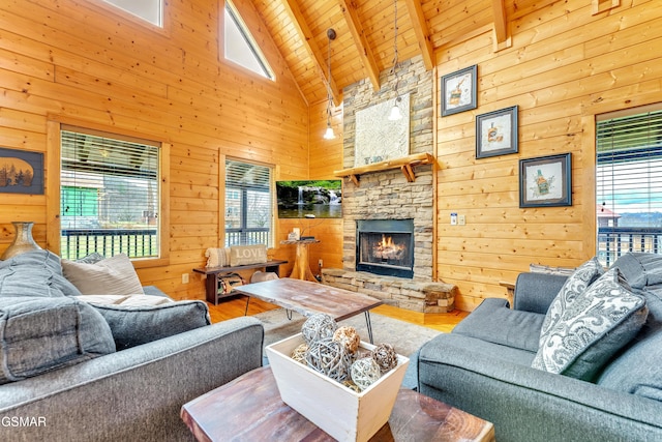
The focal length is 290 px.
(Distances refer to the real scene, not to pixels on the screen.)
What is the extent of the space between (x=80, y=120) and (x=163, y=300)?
9.36 ft

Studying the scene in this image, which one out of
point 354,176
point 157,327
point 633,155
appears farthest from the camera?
point 354,176

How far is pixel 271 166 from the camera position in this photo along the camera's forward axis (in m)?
4.68

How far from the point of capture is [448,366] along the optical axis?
3.22 feet

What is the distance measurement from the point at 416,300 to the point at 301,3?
4.32 meters

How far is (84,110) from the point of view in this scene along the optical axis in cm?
294

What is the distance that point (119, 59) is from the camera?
3.15m

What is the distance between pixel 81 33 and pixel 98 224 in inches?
76.5

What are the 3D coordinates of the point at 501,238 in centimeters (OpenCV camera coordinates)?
(185, 19, 313)

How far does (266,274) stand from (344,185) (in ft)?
5.97

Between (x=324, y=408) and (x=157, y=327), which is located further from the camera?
(x=157, y=327)

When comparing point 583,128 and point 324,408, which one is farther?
point 583,128

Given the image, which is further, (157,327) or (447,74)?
(447,74)

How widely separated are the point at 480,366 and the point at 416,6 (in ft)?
12.6

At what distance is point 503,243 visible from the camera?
312 centimetres

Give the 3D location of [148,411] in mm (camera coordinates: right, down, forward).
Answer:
(-529, 551, 833)

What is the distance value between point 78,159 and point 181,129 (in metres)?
1.10

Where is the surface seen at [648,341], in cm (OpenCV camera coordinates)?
(97, 37, 88)

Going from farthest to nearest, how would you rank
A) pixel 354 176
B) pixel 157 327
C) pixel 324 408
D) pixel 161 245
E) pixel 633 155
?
pixel 354 176
pixel 161 245
pixel 633 155
pixel 157 327
pixel 324 408

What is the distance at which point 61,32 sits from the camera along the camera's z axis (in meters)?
2.82

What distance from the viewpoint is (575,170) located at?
271cm

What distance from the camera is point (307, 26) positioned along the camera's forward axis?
167 inches

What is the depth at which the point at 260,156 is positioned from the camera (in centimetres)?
447
